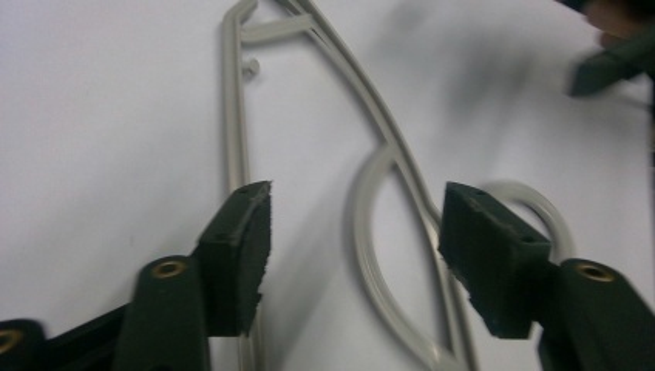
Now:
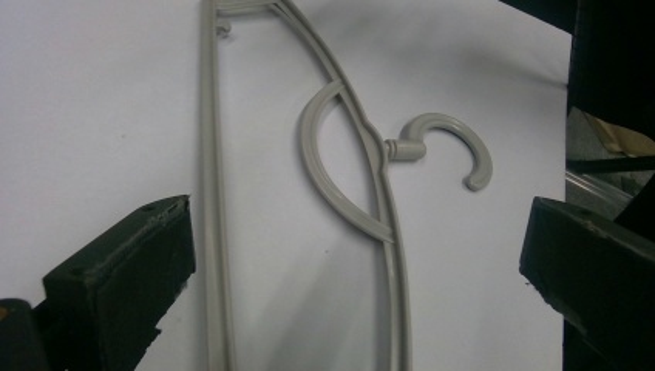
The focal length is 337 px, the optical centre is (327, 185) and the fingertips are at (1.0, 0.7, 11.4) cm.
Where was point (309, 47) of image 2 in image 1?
[355, 91]
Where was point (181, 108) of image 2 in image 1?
[203, 191]
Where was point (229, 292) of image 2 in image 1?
out of view
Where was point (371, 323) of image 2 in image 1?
out of view
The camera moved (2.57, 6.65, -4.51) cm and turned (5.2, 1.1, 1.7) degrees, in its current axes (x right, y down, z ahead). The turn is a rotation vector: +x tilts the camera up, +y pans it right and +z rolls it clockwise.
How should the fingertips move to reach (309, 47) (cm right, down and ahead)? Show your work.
In image 1: (355, 91)
Lens distortion: small
Without the rotation = (355, 91) rotated by (-5.2, -1.1, -1.7) degrees = (346, 123)
Disparity in y = 123 − 47 = 76 px
Pixels from centre = 123 − 185 = -62 px
Depth = (focal length × move down − pixels from centre × move ahead) ÷ disparity = (337 × 6.65 − (-62) × (-4.51)) ÷ 76 = (2241.05 − 279.62) ÷ 76 = 1961.43 ÷ 76 = 25.8 cm
Right of the camera = (x − centre x) × depth ÷ focal length = (309 − 327) × 25.8 ÷ 337 = -1.4 cm
Down from the camera = (y − centre y) × depth ÷ focal length = (47 − 185) × 25.8 ÷ 337 = -10.6 cm
Offset = (right, down, depth) − fingertips = (-1.4, -10.6, 25.8) − (1.0, 0.7, 11.4) = (-2.4, -11.3, 14.4) cm
Is that point where the fingertips would close? no
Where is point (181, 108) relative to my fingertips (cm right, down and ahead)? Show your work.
In image 1: (203, 191)
Lens distortion: small
Without the rotation = (203, 191) rotated by (-5.2, -1.1, -1.7) degrees = (195, 226)
Disparity in y = 226 − 108 = 118 px
Pixels from centre = 226 − 185 = 41 px
Depth = (focal length × move down − pixels from centre × move ahead) ÷ disparity = (337 × 6.65 − 41 × (-4.51)) ÷ 118 = (2241.05 − (-184.91)) ÷ 118 = 2425.96 ÷ 118 = 20.6 cm
Right of the camera = (x − centre x) × depth ÷ focal length = (181 − 327) × 20.6 ÷ 337 = -8.9 cm
Down from the camera = (y − centre y) × depth ÷ focal length = (108 − 185) × 20.6 ÷ 337 = -4.7 cm
Offset = (right, down, depth) − fingertips = (-8.9, -4.7, 20.6) − (1.0, 0.7, 11.4) = (-9.9, -5.4, 9.2) cm
Is that point where the fingertips would close? no
